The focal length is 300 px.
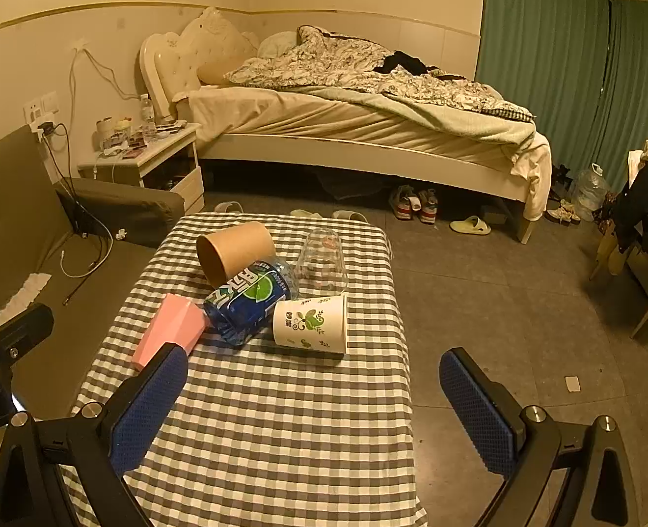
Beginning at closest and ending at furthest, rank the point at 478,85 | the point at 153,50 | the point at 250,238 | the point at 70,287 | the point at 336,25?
the point at 250,238, the point at 70,287, the point at 153,50, the point at 478,85, the point at 336,25

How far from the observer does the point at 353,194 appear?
1662mm

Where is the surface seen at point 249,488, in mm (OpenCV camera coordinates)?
(-70, 218, 228)

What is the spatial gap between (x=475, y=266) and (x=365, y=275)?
1051mm

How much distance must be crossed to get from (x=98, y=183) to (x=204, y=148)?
0.706m

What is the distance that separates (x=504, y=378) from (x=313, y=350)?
860mm

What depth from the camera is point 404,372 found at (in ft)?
1.119

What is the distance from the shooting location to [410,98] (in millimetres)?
1197

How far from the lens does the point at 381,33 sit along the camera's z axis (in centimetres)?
205.1

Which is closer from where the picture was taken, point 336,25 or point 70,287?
point 70,287

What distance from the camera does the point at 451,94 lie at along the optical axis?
1.188 m

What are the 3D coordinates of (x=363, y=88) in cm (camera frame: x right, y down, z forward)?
(19.0, -81.4, 124.1)

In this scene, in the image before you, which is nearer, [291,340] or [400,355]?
[291,340]

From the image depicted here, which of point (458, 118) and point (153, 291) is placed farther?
point (458, 118)

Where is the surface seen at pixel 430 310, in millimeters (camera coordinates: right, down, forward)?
(404, 177, 1096)

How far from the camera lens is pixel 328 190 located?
167.4 centimetres

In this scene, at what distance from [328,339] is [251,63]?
1.671 m

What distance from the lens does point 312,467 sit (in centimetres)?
25.1

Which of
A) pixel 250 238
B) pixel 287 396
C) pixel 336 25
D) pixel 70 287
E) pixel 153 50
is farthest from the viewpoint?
pixel 336 25

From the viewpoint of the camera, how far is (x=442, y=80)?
5.258 feet

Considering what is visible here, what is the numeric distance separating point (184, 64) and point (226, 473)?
184.9cm

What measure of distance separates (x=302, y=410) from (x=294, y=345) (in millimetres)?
75

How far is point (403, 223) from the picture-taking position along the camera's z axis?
4.973 feet
